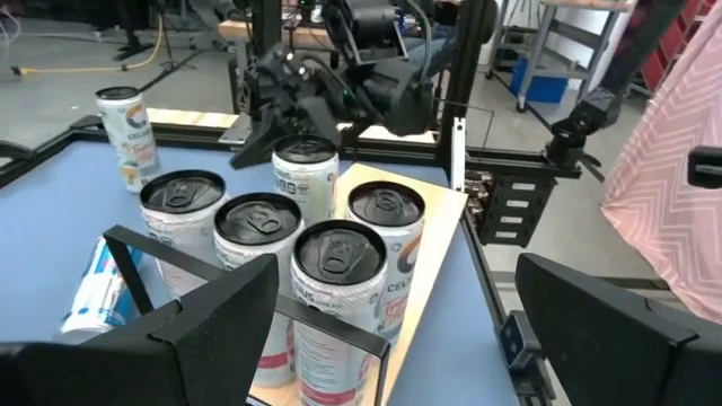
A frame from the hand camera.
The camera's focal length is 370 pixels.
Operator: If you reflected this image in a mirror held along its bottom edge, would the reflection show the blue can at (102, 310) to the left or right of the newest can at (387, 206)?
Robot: left
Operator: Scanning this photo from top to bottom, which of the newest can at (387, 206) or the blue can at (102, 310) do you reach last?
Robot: the blue can
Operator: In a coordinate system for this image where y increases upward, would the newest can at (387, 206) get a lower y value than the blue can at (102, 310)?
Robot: no
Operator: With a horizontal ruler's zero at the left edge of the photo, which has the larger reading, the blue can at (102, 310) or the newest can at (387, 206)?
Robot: the newest can
